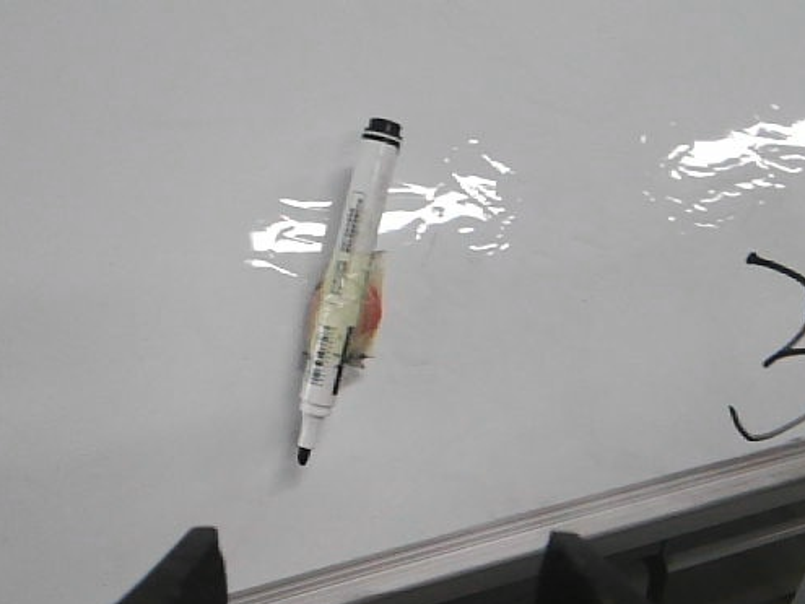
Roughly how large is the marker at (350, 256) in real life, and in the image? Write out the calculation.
Real size ≈ 13.7 cm
Edge pixels: (304, 463), (382, 118)
Size in the image = √((382 - 304)² + (463 - 118)²) = 354 px
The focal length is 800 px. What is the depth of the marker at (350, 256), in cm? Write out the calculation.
Distance from the camera = focal length · real size / size in the image = 800 · 13.7 / 354 = 31.0 cm
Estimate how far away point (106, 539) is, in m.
0.32
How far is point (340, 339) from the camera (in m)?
0.31
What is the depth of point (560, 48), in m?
0.34
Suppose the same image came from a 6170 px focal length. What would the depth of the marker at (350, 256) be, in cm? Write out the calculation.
Distance from the camera = focal length · real size / size in the image = 6170 · 13.7 / 354 = 238.8 cm
